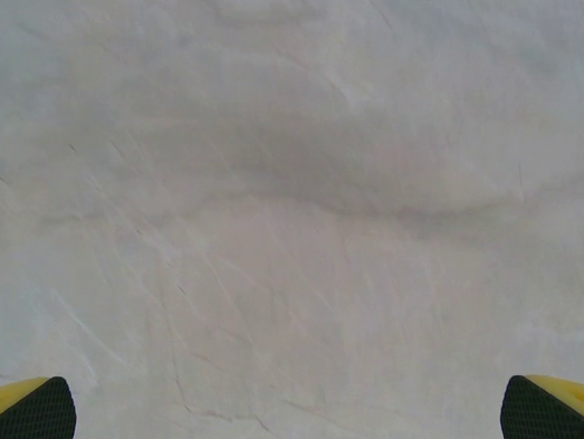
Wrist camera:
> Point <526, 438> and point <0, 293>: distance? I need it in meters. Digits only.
0.243
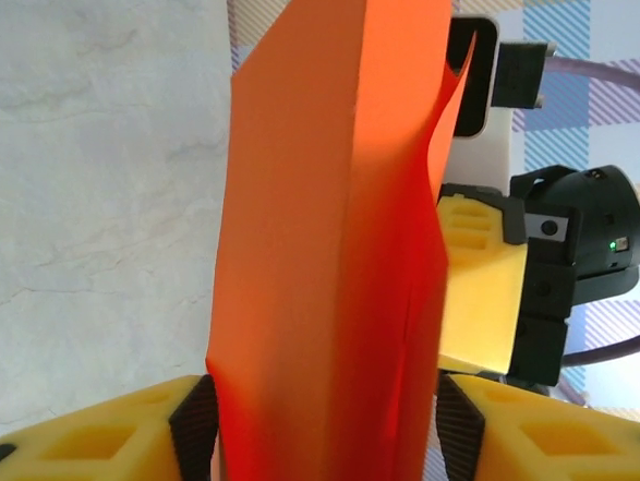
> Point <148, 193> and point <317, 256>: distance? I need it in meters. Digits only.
0.395
